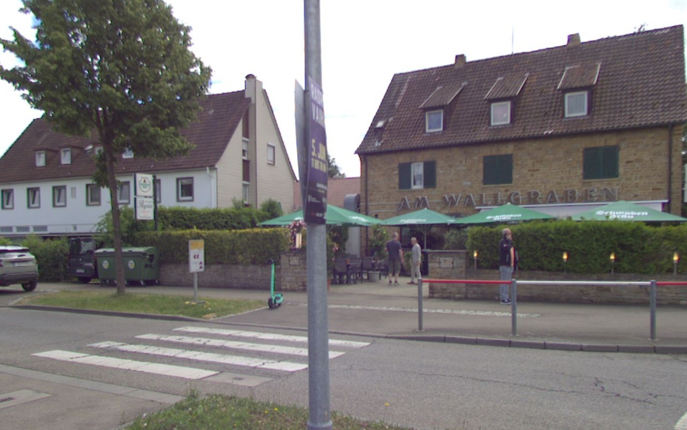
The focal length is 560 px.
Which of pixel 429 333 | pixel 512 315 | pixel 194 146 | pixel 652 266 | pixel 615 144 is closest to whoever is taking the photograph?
pixel 429 333

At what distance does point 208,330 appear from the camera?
10290 millimetres

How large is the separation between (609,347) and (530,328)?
149 cm

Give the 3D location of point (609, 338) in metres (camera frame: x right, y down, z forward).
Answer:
(4.23, 1.92, 9.21)

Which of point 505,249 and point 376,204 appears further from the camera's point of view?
point 376,204

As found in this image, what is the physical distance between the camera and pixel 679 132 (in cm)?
2515

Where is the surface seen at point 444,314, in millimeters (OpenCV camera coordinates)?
(2108, 2043, 11900)

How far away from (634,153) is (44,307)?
2428 centimetres

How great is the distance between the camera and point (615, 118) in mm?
26553

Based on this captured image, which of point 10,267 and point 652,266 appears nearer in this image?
point 652,266

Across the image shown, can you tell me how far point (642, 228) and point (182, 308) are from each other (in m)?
11.0

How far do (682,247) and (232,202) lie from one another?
2540 centimetres

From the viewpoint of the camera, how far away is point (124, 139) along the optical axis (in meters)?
16.9

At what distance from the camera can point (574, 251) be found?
1434 centimetres

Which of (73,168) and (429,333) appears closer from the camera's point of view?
(429,333)

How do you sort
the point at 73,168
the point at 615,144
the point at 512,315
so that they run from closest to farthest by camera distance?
the point at 512,315
the point at 615,144
the point at 73,168

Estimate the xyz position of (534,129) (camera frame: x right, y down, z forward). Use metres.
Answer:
(9.01, -3.95, 27.82)

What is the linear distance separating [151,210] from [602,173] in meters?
19.8

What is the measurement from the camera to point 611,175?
1033 inches

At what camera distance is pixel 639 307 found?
1293 centimetres

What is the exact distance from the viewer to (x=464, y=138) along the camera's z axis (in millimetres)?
29261

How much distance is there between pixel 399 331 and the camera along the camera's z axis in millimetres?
9879

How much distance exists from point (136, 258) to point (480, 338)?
47.4ft
